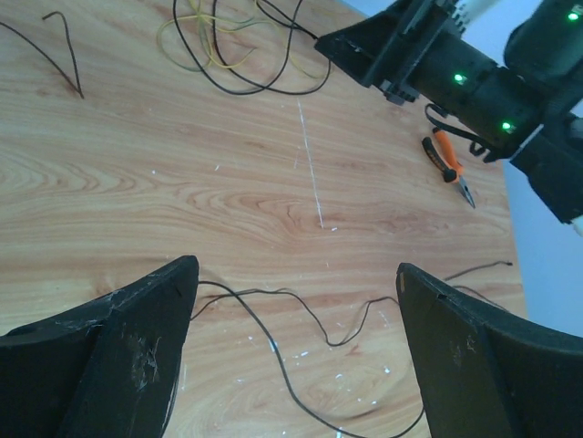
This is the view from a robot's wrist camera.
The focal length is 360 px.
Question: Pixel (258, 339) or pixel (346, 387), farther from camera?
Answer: For pixel (258, 339) versus pixel (346, 387), the deeper object is pixel (346, 387).

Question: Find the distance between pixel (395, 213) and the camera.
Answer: Along the camera's viewing axis, pixel (395, 213) is 526 millimetres out.

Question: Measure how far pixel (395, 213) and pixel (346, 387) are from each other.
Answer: Measured in 3D, the distance from pixel (395, 213) to pixel (346, 387) is 250 millimetres.

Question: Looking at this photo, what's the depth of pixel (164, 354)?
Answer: From the lens, pixel (164, 354) is about 115 millimetres away.

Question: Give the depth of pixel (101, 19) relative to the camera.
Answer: Looking through the camera, pixel (101, 19) is about 322 millimetres away.

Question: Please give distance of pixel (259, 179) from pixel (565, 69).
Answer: From pixel (259, 179) to pixel (565, 69) it is 281 millimetres.

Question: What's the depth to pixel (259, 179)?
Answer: From the viewpoint of this photo, pixel (259, 179) is 394 millimetres away.

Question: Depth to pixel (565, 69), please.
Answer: Pixel (565, 69) has a depth from the camera of 252 millimetres.

